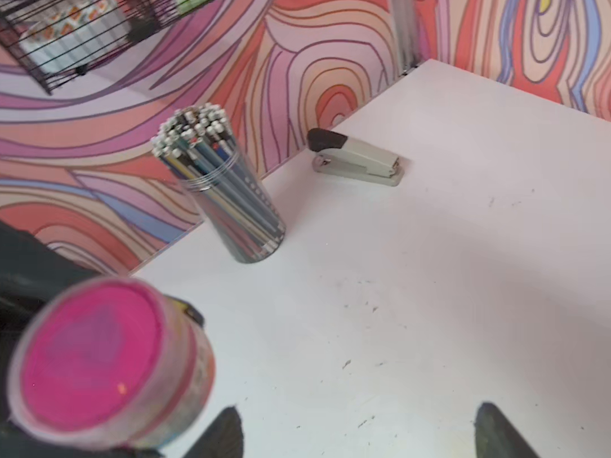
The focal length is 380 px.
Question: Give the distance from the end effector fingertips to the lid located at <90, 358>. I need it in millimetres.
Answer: roughly 63mm

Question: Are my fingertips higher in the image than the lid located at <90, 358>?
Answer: no

